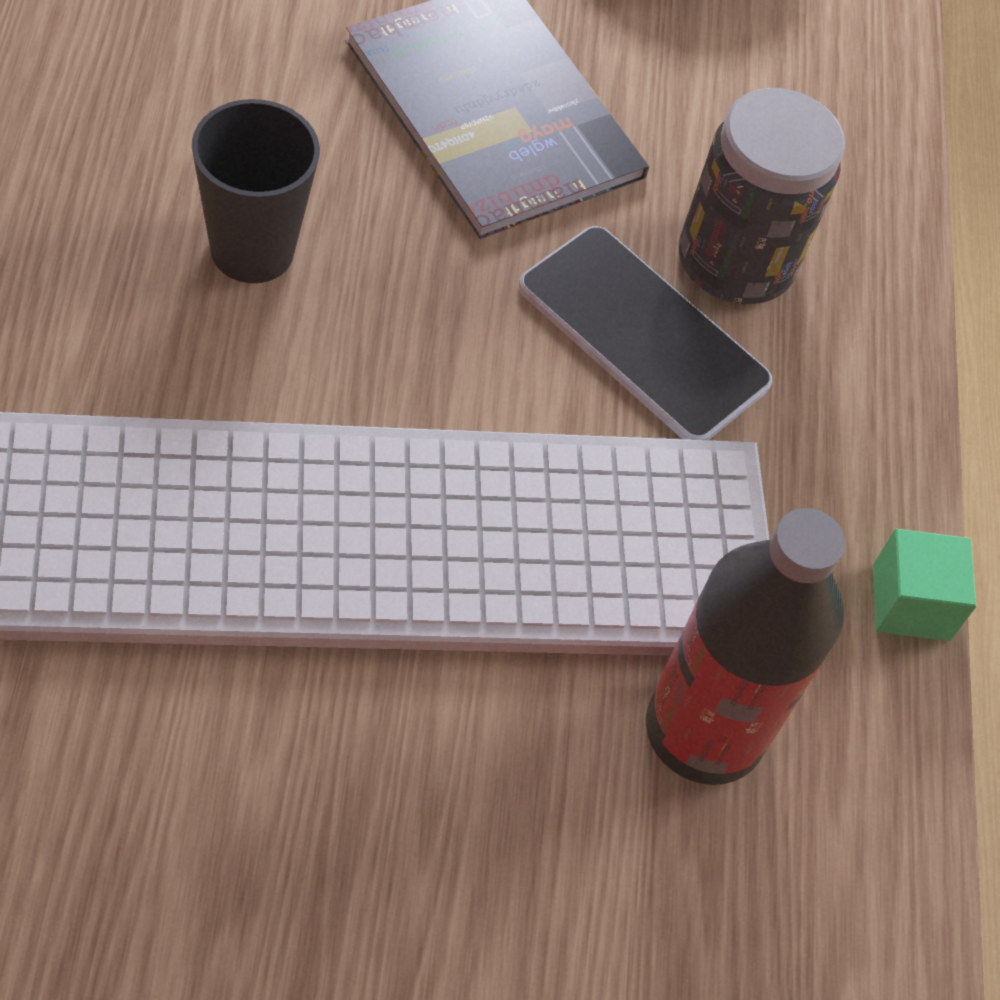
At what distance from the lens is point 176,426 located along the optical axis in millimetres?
1009

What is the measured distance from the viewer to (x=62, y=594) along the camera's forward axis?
94.6 cm

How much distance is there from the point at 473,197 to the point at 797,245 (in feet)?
0.639

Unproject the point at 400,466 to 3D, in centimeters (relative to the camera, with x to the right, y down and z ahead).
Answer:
(-5.4, -1.8, 101.6)

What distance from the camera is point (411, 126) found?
45.35 inches

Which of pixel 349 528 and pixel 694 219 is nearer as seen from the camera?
pixel 349 528

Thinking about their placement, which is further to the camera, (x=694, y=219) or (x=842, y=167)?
(x=842, y=167)

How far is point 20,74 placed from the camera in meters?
1.140

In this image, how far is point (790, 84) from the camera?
1223 mm

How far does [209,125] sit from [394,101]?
0.167 metres

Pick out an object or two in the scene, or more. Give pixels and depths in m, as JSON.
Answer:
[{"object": "jar", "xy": [761, 195], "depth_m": 1.038}, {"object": "cube", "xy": [923, 585], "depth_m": 0.988}]

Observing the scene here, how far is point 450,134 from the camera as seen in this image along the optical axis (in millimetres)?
1145

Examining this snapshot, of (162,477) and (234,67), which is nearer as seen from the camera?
(162,477)

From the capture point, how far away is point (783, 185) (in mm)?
1029

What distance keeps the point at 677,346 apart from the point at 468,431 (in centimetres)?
14.2

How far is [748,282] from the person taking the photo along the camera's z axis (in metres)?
1.098

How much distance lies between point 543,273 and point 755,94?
0.159 m

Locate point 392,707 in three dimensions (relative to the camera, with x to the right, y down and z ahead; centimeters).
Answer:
(-5.5, 10.6, 95.7)
